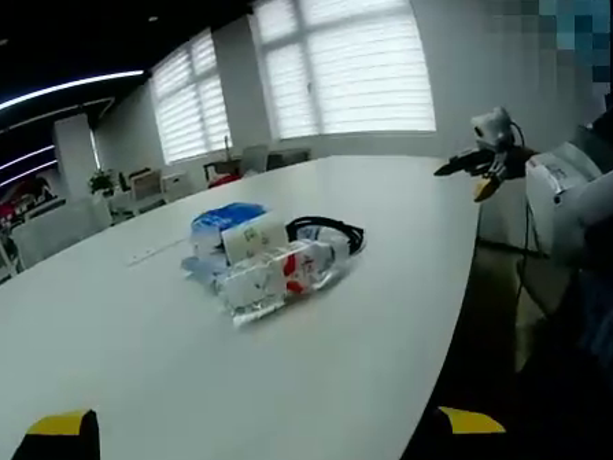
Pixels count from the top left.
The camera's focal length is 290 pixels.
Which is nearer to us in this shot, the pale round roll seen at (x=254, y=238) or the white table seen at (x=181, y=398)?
the white table
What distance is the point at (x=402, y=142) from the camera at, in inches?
91.2 inches
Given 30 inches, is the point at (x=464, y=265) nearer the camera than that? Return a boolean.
true
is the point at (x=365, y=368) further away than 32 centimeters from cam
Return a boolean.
false
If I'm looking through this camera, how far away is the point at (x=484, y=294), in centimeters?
159.3 centimeters
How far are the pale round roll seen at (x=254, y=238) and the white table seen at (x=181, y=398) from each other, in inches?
9.2 inches
